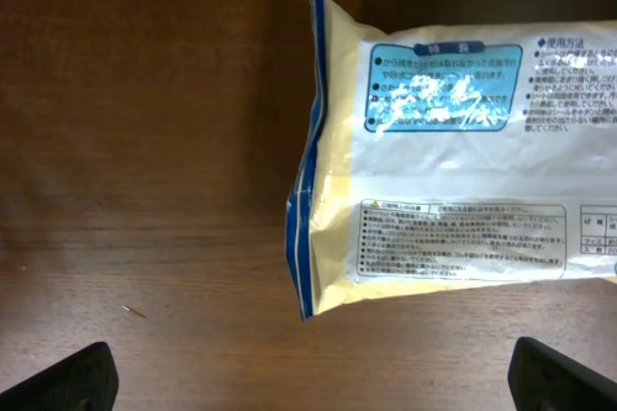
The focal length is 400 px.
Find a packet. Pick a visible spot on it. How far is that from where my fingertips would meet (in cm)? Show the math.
Where the fingertips would meet: pixel (312, 362), depth: about 9.5 cm
Packet: pixel (505, 163), depth: about 16.5 cm
Ahead = object depth - fingertip depth = 16.5 - 9.5 = 7.0 cm
Right of the fingertips: about 7.9 cm
Down from the fingertips: about -5.7 cm
Straight-line distance = sqrt(ahead^2 + right^2 + down^2) = sqrt(7.0^2 + 7.9^2 + (-5.7)^2) = 12.0 cm
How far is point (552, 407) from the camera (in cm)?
8.1
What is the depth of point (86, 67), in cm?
18.8
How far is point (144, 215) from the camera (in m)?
0.216
